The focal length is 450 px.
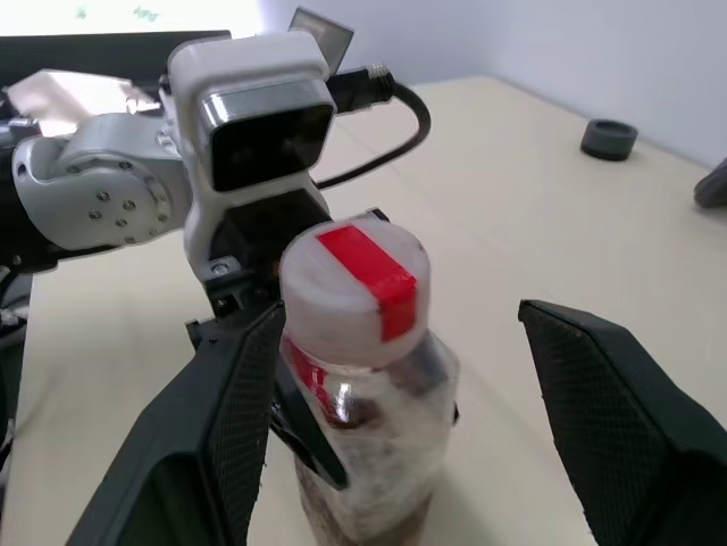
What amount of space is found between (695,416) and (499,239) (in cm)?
37.7

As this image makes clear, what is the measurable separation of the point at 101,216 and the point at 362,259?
0.163 meters

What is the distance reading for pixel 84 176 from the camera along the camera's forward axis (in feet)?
0.648

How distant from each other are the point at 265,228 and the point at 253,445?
0.336 feet

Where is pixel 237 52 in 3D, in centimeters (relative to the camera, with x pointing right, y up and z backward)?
(-3.6, 6.5, -13.0)

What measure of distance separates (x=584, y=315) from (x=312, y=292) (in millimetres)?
58

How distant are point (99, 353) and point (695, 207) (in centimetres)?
58.6

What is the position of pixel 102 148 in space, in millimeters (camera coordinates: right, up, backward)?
(-114, 56, -197)

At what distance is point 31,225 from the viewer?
0.213m

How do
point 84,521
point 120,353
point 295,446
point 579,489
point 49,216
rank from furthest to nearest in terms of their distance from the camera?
point 120,353 → point 49,216 → point 295,446 → point 579,489 → point 84,521

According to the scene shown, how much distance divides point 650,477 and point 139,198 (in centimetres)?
21.6

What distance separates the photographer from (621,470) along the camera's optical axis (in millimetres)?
66

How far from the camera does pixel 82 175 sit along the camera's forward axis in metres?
0.197

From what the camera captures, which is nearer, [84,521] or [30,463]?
[84,521]

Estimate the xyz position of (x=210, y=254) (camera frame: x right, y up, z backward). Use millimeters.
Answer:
(-60, 8, -179)

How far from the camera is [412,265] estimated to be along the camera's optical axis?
4.23 inches

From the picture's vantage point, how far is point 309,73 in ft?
0.446

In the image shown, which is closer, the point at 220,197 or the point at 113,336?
the point at 220,197

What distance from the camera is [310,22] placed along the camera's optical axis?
991mm

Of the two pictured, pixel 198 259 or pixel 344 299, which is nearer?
pixel 344 299

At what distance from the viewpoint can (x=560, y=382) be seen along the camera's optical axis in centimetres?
8.5

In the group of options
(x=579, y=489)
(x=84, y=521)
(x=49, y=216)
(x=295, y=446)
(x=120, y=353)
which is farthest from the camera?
(x=120, y=353)

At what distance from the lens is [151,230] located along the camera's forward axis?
8.84 inches
